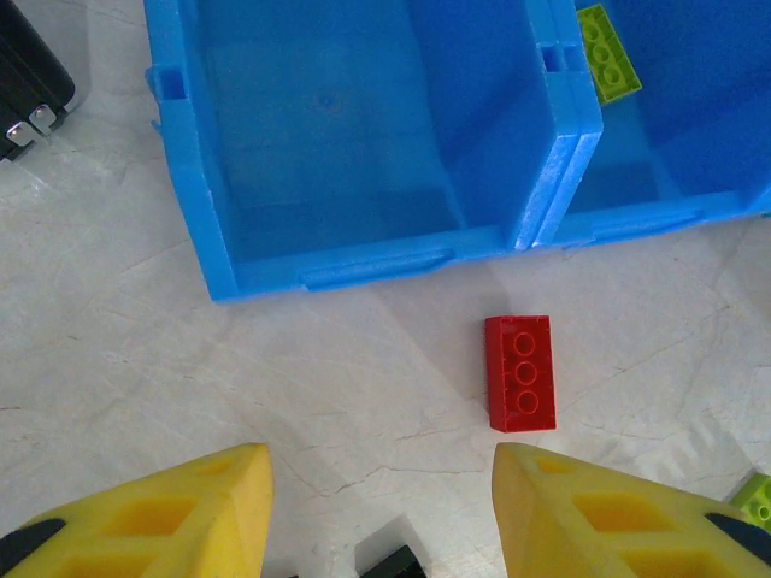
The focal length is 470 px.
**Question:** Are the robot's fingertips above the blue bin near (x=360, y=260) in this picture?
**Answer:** no

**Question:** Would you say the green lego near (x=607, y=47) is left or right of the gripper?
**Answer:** right

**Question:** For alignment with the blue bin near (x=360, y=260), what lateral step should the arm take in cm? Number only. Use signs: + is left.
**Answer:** 0.9

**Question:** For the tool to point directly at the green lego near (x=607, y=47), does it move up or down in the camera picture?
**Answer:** up

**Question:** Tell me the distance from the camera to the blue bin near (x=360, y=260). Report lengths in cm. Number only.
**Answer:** 21.9

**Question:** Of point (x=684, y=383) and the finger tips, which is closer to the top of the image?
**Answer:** point (x=684, y=383)

